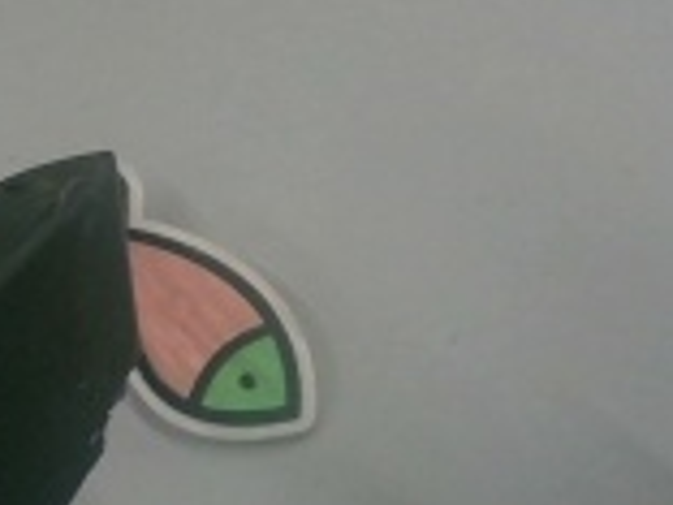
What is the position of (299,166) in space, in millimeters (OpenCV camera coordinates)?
(-6, -16, 172)

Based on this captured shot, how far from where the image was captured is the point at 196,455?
0.450 ft

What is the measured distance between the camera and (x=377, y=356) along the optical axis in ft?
0.477

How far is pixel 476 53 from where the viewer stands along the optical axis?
7.45 inches

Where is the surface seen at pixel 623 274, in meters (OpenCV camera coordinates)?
(0.048, 0.004, 0.151)

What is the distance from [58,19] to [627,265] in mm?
131

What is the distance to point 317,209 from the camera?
165mm

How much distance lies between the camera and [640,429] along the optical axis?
13.4cm

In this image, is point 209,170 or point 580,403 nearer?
point 580,403

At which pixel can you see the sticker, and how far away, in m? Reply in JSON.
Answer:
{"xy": [213, 360], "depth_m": 0.142}

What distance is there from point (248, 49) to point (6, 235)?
120 mm

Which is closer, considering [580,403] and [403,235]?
[580,403]

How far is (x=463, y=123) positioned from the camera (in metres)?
0.177

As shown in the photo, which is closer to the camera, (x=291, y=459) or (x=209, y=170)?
(x=291, y=459)

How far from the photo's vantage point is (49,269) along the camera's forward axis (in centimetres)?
8.3

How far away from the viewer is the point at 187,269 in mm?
151

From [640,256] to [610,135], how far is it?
0.029 metres

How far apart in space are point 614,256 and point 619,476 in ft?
0.130
